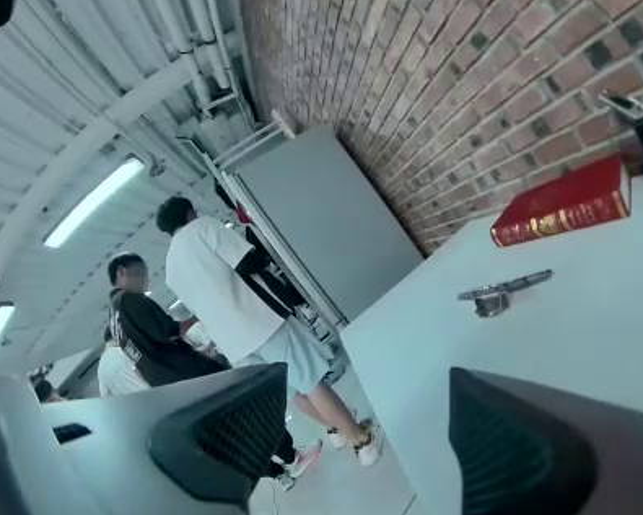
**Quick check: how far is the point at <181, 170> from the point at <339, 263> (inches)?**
113 in.

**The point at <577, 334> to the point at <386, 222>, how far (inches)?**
39 in.

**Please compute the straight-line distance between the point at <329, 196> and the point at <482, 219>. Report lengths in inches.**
26 in.

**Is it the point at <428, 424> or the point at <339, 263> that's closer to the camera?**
The point at <428, 424>.

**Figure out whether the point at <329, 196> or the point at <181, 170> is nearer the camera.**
The point at <329, 196>.

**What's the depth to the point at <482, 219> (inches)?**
27 in.

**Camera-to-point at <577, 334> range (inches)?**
6 in.

